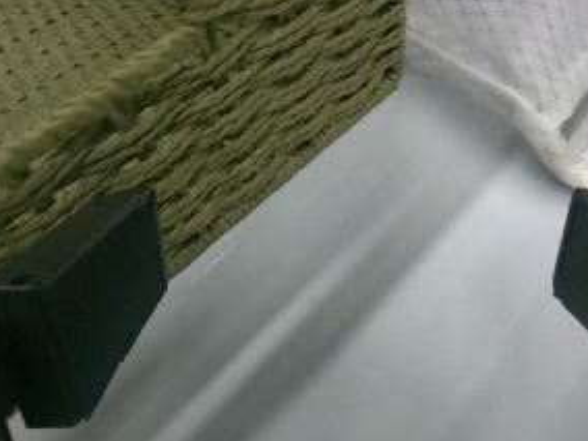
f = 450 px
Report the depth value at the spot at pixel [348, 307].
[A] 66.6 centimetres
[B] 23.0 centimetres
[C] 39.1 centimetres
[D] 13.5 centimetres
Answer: D
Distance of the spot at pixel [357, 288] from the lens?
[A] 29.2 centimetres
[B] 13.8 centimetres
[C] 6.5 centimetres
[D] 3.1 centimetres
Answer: B
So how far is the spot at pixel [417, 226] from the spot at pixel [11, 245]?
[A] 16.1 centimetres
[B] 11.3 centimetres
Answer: B
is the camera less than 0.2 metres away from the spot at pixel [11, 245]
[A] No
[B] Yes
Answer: B
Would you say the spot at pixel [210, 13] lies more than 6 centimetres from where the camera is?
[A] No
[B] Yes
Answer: B
